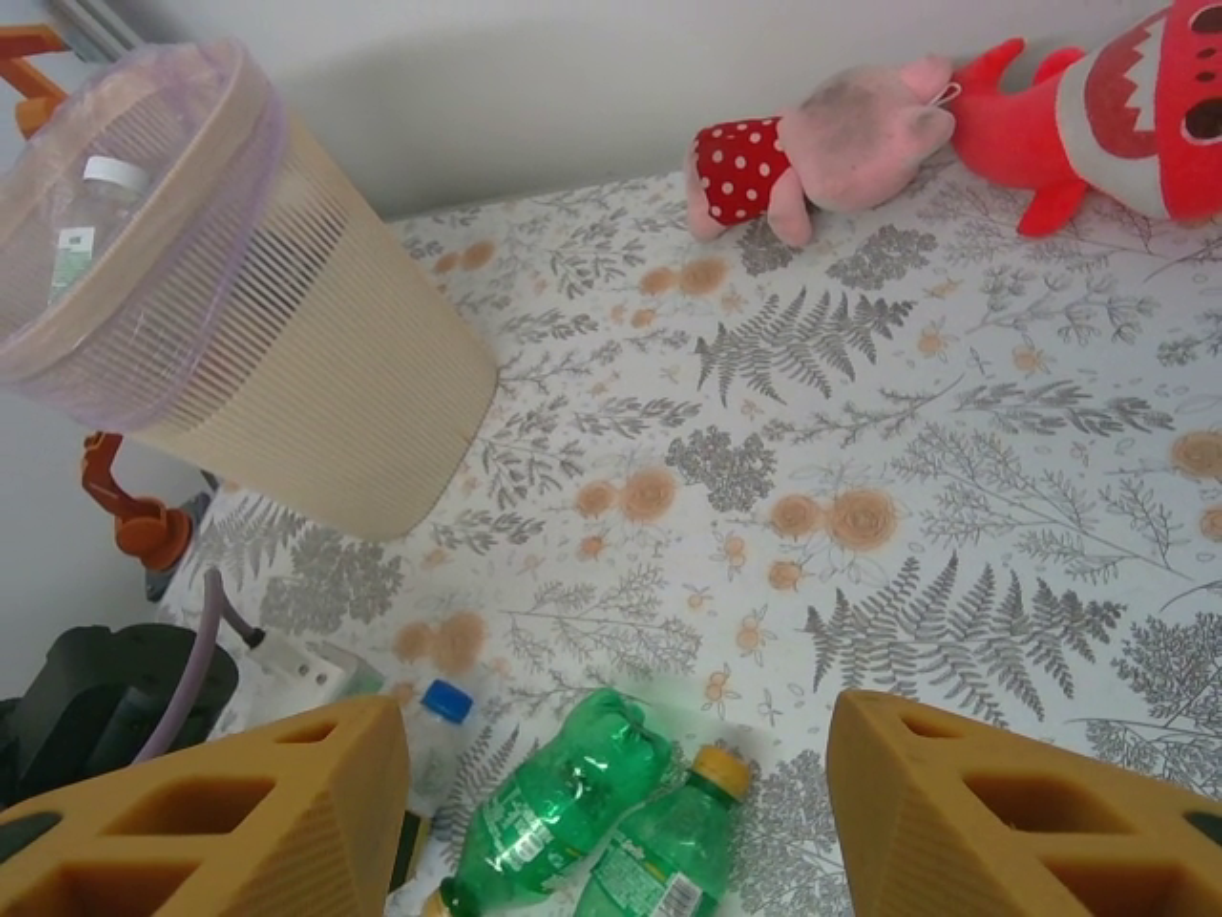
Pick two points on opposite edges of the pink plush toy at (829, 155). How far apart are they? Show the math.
Physical span ≈ 19.3 cm
Opposite edges: (688, 213), (944, 109)
Span in pixels = √((944 - 688)² + (213 - 109)²) = 276 px
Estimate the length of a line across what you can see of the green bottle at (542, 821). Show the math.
Physical span ≈ 5.6 cm
Opposite edges: (503, 783), (580, 858)
Span in pixels = √((580 - 503)² + (858 - 783)²) = 107 px
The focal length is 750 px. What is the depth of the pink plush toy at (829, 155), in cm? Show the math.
Depth = focal length × physical span / span in pixels = 750 × 19.3 / 276 = 52.4 cm
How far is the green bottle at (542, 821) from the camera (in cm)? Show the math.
Depth = focal length × physical span / span in pixels = 750 × 5.6 / 107 = 39.3 cm
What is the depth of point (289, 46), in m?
0.748
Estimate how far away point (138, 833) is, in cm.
6.5
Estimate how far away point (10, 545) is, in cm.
67.6
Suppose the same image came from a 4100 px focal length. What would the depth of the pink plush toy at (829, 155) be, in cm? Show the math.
Depth = focal length × physical span / span in pixels = 4100 × 19.3 / 276 = 286.7 cm
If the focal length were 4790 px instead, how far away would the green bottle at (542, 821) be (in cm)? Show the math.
Depth = focal length × physical span / span in pixels = 4790 × 5.6 / 107 = 250.7 cm
